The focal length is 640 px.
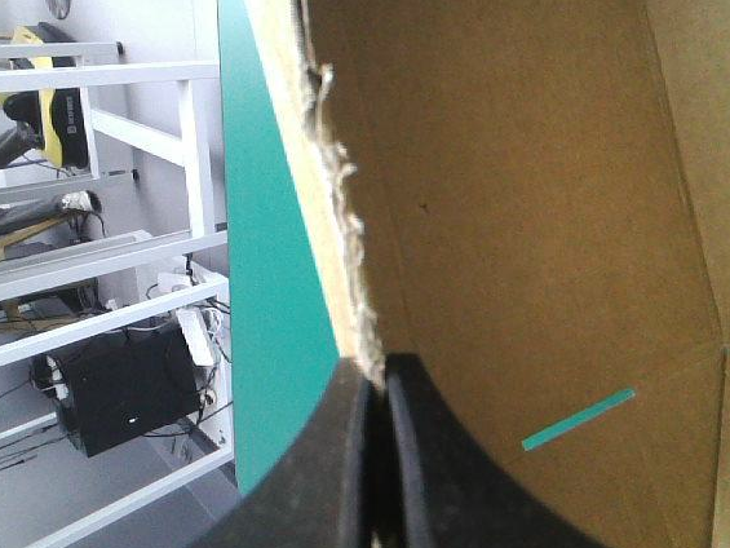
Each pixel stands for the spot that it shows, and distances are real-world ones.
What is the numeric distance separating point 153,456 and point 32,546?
1.04m

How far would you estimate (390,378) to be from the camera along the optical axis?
0.11 m

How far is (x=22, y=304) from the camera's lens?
351.9 cm

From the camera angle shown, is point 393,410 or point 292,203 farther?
point 292,203

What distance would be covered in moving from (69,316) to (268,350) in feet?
11.03

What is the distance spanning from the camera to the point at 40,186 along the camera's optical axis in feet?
9.64

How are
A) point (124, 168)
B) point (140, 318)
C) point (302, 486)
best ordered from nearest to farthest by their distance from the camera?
point (302, 486), point (140, 318), point (124, 168)

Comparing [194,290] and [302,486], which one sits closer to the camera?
[302,486]

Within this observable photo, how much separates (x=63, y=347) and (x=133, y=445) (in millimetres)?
1237

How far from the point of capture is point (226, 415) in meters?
2.40

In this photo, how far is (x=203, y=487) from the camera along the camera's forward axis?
9.614 feet

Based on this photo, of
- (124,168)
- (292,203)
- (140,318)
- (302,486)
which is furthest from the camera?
(124,168)

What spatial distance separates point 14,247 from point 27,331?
1.753 feet

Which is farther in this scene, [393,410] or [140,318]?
[140,318]

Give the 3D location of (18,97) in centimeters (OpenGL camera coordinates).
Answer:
(-165.4, 84.7, -306.4)

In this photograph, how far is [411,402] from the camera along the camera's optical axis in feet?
0.32

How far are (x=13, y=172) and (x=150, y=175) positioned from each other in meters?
1.29

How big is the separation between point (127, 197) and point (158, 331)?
1.03 metres

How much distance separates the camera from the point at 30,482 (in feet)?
9.12

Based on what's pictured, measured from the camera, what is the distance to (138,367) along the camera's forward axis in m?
2.17

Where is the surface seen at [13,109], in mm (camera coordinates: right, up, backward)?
(-1686, 795, -3082)

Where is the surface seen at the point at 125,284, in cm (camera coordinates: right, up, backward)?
(-112.8, -4.9, -306.0)

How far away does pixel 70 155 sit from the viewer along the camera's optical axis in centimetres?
308.2
